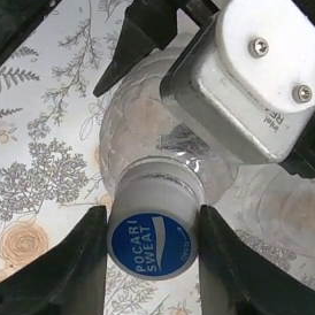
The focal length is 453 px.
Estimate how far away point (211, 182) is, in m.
0.172
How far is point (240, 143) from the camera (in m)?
0.140
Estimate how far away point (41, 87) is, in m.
0.371
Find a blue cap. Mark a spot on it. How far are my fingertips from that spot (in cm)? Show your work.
Where the fingertips would meet: at (154, 217), depth ≈ 14.9 cm
Blue cap: at (153, 241), depth ≈ 13.6 cm
Forward = object depth − fingertip depth = 13.6 − 14.9 = -1.3 cm
Right of the fingertips ≈ 0.0 cm
Down from the fingertips ≈ 0.6 cm
Straight-line distance = √(forward² + right² + down²) = √((-1.3)² + 0.0² + 0.6²) = 1.4 cm
